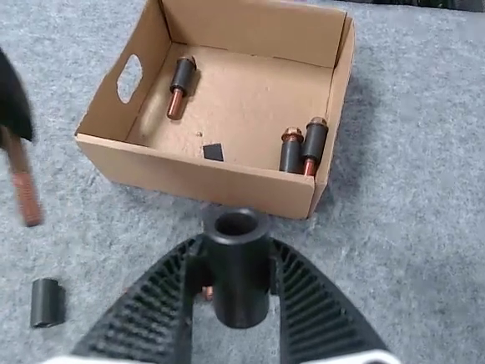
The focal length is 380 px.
Question: What would a ruler say the loose sleeve at (47, 302) is, lengthwise?
Answer: Approximately 0.036 m.

Question: dist the small black scrap at (213, 150) to the black sleeve at (237, 275)?
Answer: Just about 0.242 m.

Question: i need the depth for the small black scrap
Answer: About 0.349 m.

Question: What's the distance from my viewpoint to the loose sleeve at (47, 302)?
Answer: 0.284 m, roughly.

Question: In this picture, how far from the camera is the black sleeve at (237, 275)?
Answer: Maybe 0.119 m.

